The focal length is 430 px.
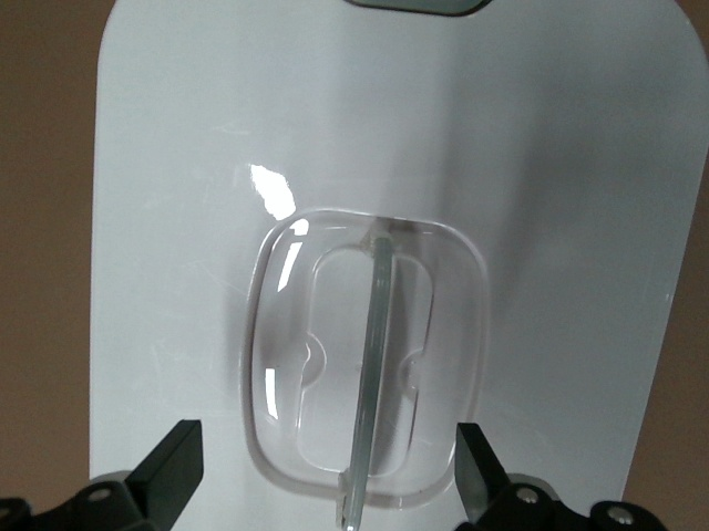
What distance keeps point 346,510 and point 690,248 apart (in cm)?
17.4

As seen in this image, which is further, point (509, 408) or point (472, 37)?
point (509, 408)

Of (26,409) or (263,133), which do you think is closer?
(263,133)

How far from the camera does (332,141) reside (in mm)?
162

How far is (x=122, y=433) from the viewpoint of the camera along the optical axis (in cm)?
18.8

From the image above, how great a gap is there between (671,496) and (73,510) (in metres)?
0.21

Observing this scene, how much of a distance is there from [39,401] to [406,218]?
0.18 metres

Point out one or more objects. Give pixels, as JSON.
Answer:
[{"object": "clear handle", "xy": [368, 370]}]

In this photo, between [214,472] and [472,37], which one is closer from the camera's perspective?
[472,37]

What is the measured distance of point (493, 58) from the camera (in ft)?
0.50

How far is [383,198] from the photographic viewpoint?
0.538ft

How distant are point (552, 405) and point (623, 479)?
4.5 centimetres

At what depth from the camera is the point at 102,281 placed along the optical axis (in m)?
0.18

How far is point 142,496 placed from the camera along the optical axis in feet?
0.37

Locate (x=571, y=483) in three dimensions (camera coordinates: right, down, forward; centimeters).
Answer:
(8.9, 9.0, 17.8)

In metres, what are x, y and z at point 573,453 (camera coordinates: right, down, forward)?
(0.089, 0.076, 0.176)

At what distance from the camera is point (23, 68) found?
165 mm

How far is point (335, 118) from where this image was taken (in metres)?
0.16
